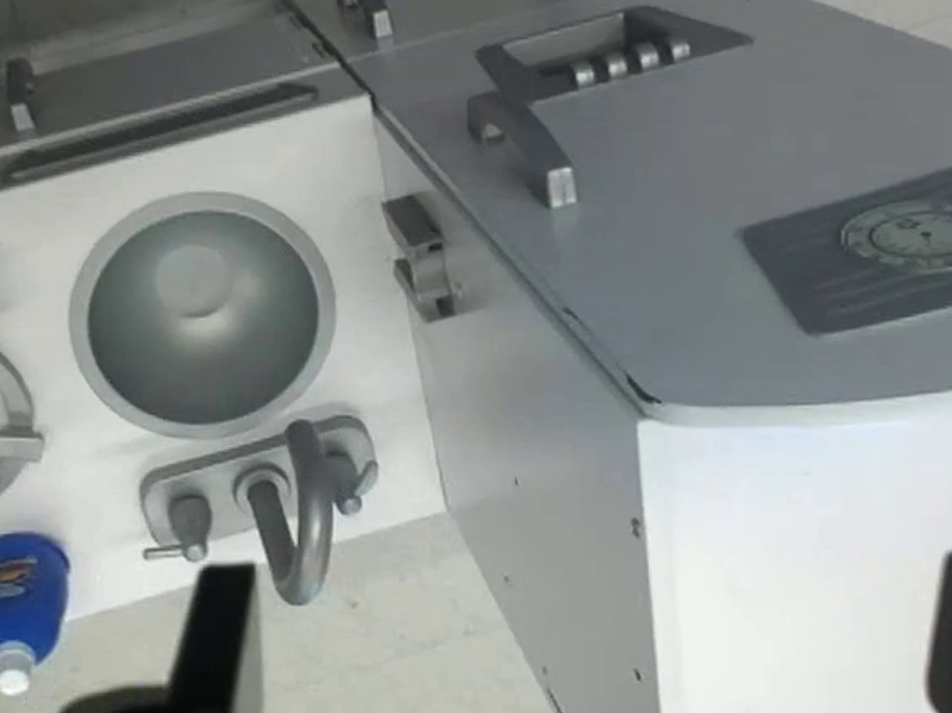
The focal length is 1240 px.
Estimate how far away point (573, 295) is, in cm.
48.4
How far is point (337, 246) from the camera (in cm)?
76.7
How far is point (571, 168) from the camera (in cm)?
59.7
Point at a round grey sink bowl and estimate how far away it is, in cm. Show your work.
Location: (202, 303)
Edge pixels: (73, 315), (332, 315)
Span in pixels = 332 − 73 = 259 px
Physical span ≈ 15.9 cm
Distance = focal length × physical span / span in pixels = 1240 × 15.9 / 259 = 76.1 cm
